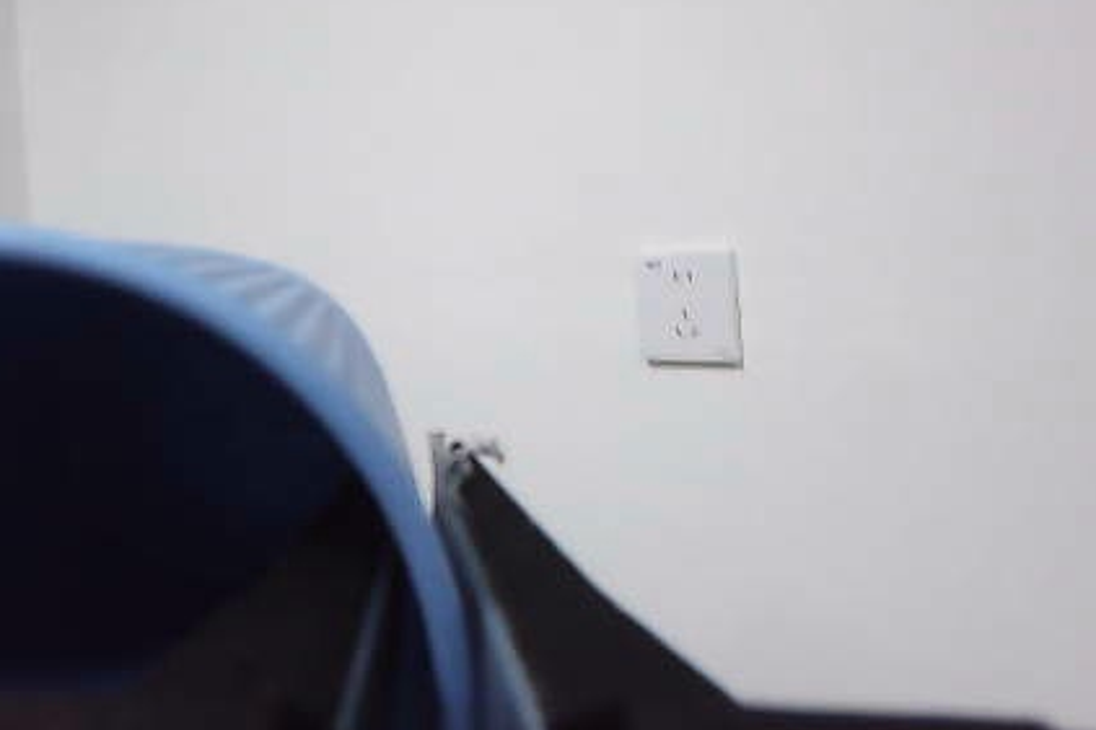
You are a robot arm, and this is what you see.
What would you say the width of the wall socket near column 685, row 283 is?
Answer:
8.0 centimetres
